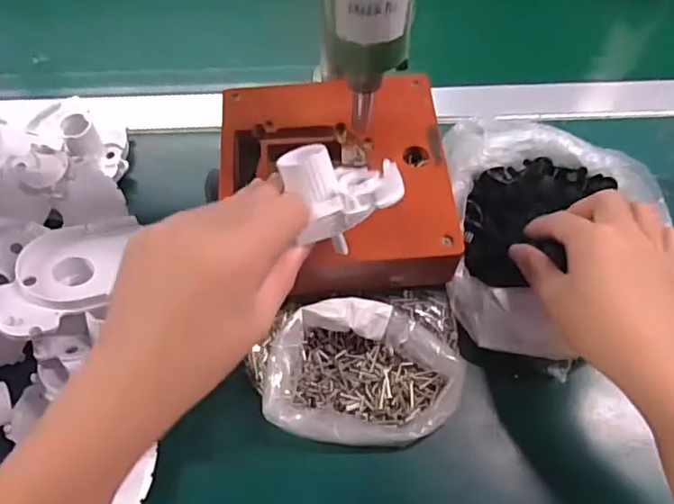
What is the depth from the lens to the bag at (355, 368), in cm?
36.4
